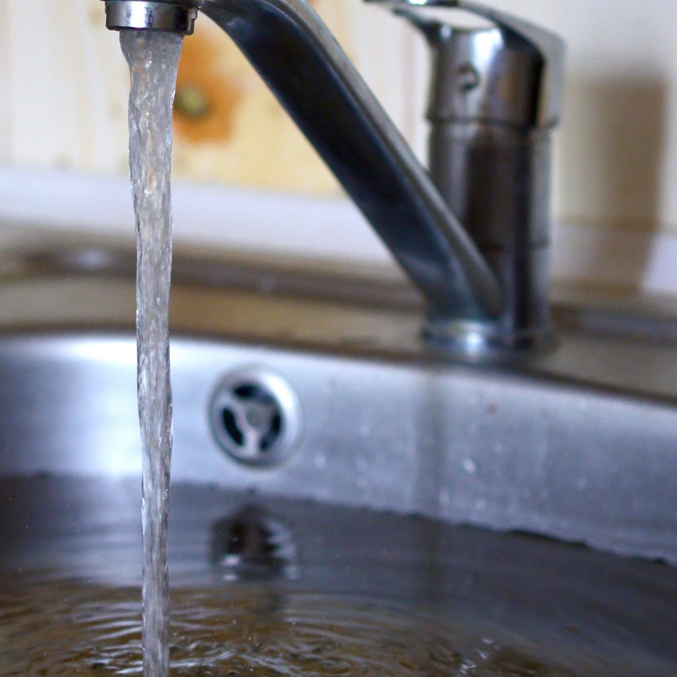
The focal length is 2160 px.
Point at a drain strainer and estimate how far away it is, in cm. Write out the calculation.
Position in the image: (255, 417)
Edges: (238, 371), (274, 465)
Span in the image = √((274 − 238)² + (465 − 371)²) = 101 px
Real span ≈ 3.7 cm
Depth = focal length × real span ÷ span in the image = 2160 × 3.7 ÷ 101 = 79.1 cm
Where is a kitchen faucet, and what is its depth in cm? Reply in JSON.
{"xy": [361, 146], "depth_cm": 69.3}
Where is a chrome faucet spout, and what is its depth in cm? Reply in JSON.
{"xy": [320, 115], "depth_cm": 68.7}
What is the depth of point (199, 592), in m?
0.698
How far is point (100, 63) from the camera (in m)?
0.973
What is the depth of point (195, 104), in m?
0.940
